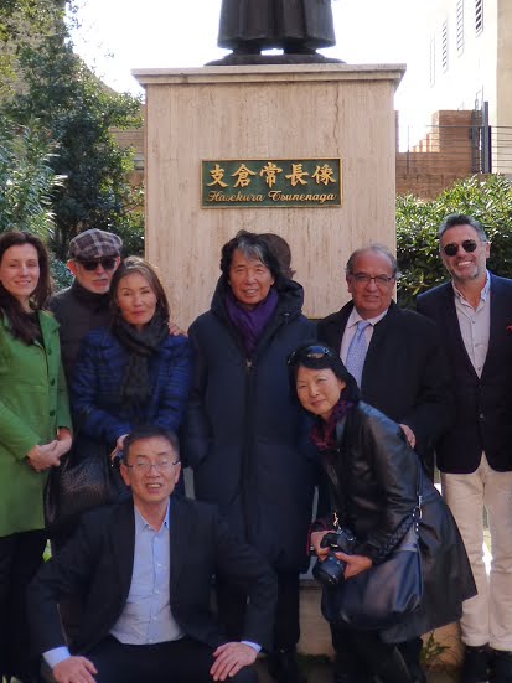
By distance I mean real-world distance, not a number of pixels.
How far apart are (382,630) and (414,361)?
0.94 m

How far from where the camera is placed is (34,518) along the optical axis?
377cm

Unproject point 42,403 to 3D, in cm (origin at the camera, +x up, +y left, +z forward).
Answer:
(-23, 79, 380)

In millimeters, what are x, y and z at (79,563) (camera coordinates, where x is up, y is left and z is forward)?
(-748, 598, 3534)

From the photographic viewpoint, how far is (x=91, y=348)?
3733mm

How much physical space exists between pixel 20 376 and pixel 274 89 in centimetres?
175

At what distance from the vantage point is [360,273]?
12.4 ft

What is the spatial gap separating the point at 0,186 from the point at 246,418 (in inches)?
235

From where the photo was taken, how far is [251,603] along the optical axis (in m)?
3.53

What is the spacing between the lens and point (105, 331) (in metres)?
3.75

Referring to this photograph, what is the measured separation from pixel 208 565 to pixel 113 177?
14.6m

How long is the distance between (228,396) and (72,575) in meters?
0.82

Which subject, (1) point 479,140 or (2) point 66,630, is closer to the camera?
(2) point 66,630

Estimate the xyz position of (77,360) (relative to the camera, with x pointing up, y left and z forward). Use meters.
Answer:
(-0.07, 0.66, 3.80)

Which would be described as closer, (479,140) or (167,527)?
(167,527)

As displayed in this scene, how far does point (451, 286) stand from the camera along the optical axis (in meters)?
3.99

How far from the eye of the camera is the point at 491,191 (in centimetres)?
875

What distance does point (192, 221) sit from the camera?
4544 mm

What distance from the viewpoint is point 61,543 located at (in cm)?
382

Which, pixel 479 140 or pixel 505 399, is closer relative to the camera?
pixel 505 399

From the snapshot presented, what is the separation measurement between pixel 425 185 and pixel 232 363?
50.5ft
